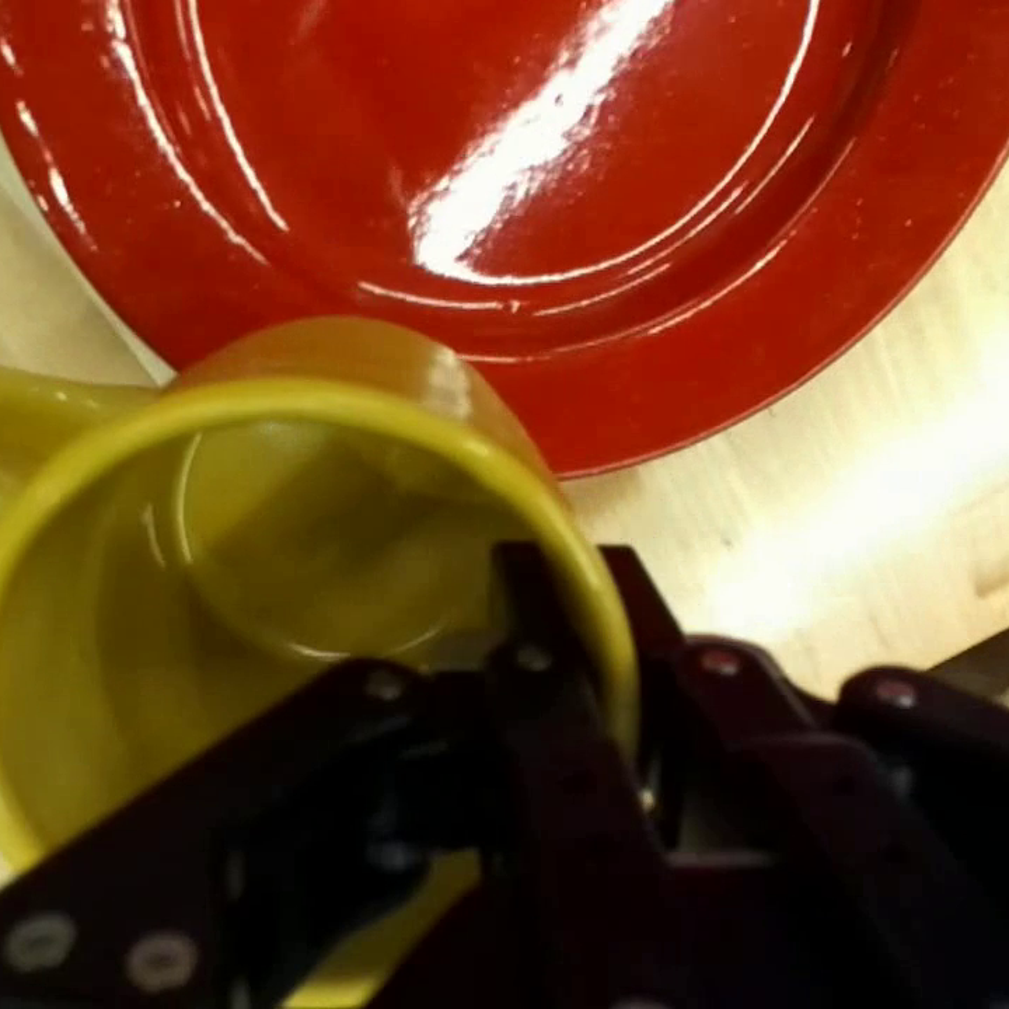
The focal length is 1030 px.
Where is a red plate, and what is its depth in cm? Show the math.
Position in the image: (636, 191)
Edges: (60, 237), (949, 237)
Span in pixels = 949 − 60 = 889 px
True span ≈ 23.0 cm
Depth = focal length × true span ÷ span in pixels = 1030 × 23.0 ÷ 889 = 26.6 cm
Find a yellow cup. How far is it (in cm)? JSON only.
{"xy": [206, 534], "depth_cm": 21.0}
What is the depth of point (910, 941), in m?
0.075
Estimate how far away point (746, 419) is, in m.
0.297
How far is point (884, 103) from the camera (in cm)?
26.5
